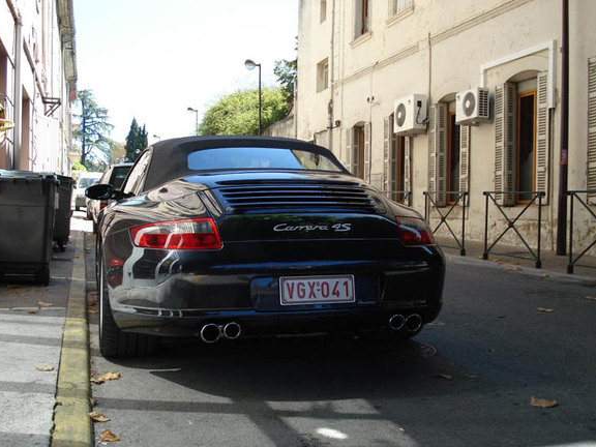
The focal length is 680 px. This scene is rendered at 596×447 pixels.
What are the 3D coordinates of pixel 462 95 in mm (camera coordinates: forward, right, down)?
(14945, 3598, -2805)

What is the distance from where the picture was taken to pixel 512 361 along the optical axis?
4446 millimetres

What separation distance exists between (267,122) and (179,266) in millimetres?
49400

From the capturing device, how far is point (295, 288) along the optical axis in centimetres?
356

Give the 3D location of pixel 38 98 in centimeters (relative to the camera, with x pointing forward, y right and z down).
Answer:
(1868, -718, -346)

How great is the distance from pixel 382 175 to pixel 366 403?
1653cm

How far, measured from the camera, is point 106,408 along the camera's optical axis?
344 cm

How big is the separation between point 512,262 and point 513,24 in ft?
18.4

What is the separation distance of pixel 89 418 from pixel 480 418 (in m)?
1.88

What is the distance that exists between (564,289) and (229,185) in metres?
5.48

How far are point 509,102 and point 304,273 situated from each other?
1174 centimetres

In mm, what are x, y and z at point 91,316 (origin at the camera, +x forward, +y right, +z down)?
(5935, -1816, 814)

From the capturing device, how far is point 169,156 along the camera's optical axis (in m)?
4.77

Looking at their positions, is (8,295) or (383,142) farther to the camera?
(383,142)

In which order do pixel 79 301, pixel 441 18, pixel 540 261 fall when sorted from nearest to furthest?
pixel 79 301 < pixel 540 261 < pixel 441 18

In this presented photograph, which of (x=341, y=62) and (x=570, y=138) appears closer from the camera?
(x=570, y=138)

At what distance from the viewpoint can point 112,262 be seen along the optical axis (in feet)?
13.5

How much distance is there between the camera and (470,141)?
50.2ft

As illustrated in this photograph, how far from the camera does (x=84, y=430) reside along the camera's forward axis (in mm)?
3000

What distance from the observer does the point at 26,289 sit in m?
7.16

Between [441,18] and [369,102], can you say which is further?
[369,102]

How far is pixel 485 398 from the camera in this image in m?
3.63

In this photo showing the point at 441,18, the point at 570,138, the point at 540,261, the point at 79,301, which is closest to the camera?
the point at 79,301
